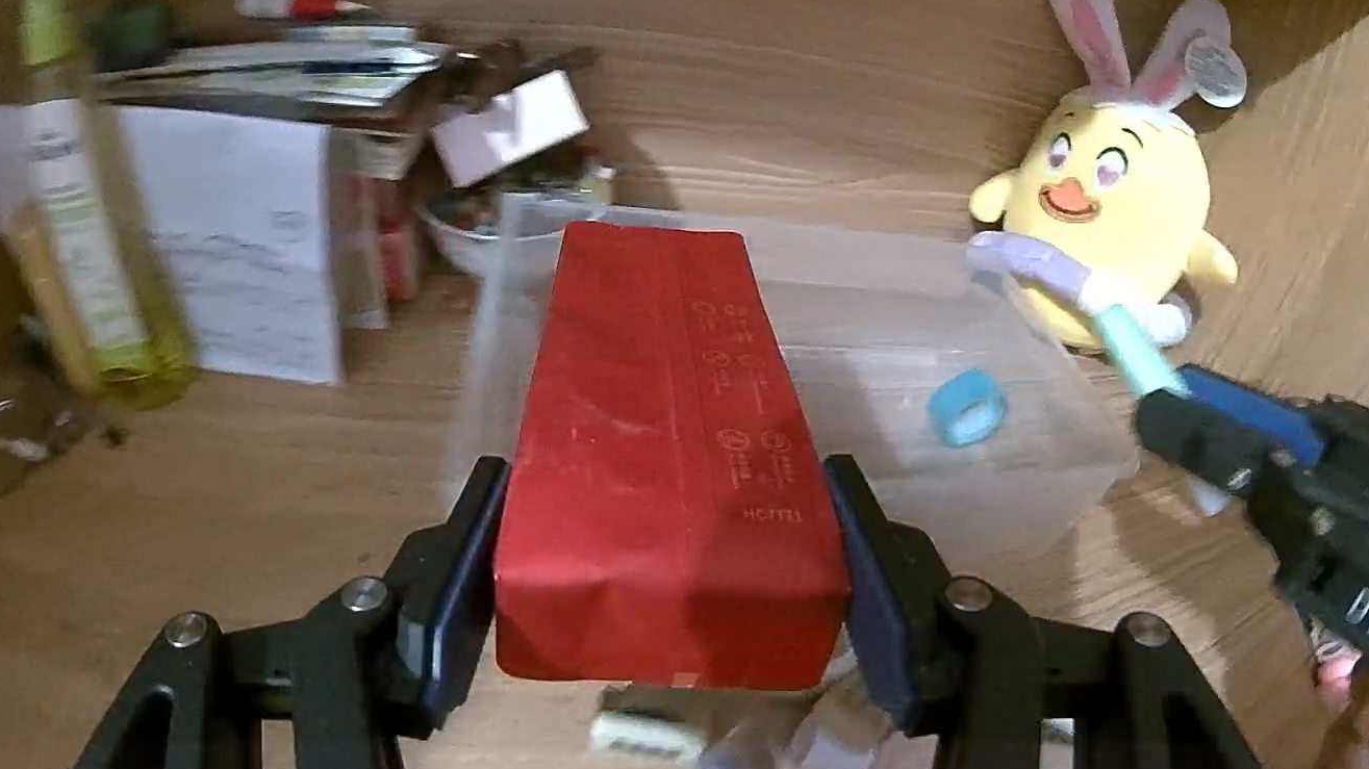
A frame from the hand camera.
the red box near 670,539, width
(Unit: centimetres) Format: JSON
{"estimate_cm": 5.1}
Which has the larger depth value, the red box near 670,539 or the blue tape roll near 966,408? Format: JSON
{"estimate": "blue tape roll"}
